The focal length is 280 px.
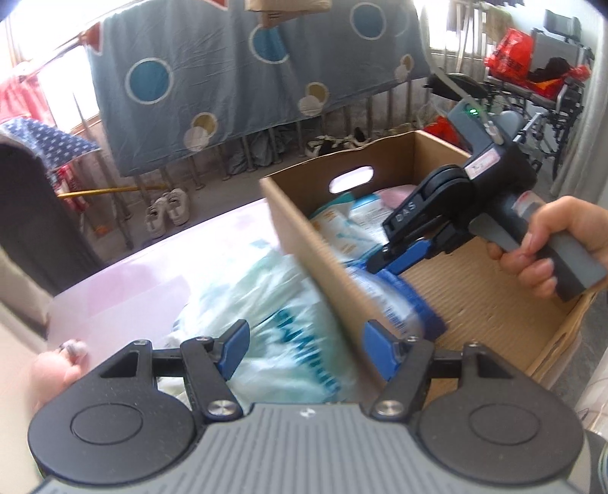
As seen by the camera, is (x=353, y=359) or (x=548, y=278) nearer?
(x=548, y=278)

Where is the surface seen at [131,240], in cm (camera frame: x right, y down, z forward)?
(-86.5, -8.9, 118.1)

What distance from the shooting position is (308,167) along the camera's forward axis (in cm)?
40.5

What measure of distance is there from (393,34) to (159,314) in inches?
63.55

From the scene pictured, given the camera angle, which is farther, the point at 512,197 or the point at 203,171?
the point at 203,171

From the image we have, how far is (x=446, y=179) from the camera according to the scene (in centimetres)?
18.9

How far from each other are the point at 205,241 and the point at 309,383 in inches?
13.52

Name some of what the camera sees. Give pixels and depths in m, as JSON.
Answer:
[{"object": "pale bag", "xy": [288, 315], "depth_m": 0.250}]

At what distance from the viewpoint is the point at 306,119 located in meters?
1.39

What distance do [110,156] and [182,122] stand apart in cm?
43.7

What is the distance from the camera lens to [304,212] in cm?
44.1

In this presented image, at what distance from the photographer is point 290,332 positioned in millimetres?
241

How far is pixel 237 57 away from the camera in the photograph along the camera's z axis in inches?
39.39

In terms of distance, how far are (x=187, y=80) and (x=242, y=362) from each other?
1.26m

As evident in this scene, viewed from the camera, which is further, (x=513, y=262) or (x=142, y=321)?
(x=142, y=321)

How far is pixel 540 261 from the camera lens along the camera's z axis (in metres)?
0.17

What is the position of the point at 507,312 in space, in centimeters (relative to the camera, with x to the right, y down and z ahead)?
(26.3, 7.2, 29.9)

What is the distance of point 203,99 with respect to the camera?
3.550 ft
